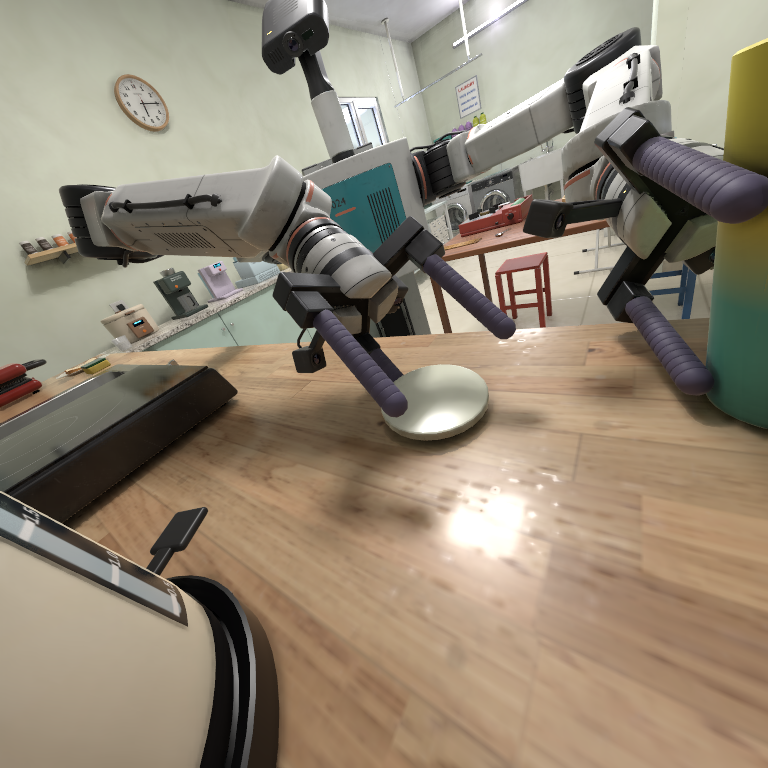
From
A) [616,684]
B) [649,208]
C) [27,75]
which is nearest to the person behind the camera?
[616,684]

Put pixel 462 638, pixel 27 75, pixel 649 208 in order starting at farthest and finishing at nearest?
pixel 27 75 > pixel 649 208 > pixel 462 638

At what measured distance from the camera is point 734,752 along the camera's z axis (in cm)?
9.5

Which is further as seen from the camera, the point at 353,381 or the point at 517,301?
the point at 517,301

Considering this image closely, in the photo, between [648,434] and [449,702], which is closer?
[449,702]

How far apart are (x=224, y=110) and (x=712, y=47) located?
3214mm

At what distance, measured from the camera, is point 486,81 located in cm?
446.2

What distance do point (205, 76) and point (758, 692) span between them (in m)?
3.792

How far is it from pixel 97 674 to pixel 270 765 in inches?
3.10

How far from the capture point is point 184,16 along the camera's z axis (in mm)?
2350

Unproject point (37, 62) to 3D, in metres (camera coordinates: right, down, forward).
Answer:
(-1.971, -1.829, 1.789)

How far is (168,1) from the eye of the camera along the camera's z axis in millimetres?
2267

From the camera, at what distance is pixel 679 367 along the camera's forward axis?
19.5cm

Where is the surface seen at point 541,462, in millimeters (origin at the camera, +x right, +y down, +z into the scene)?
(101, 51, 203)

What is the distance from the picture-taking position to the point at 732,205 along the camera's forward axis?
0.123m

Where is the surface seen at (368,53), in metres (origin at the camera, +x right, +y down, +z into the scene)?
(-0.194, -4.140, 3.940)

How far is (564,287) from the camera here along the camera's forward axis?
2.605 meters

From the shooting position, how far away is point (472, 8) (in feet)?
13.532

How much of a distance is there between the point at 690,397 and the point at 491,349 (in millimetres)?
166

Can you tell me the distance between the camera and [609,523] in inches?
6.28

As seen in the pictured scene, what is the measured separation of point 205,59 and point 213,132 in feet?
1.720

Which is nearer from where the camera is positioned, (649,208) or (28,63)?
(649,208)

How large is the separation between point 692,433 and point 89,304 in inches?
110.20
